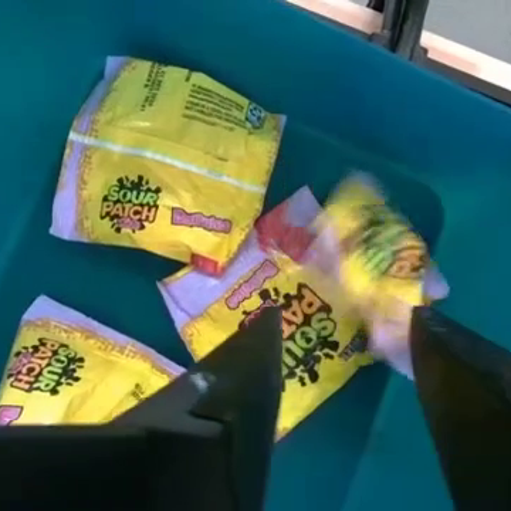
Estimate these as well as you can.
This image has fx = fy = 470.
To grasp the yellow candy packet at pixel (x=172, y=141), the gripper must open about 79mm.
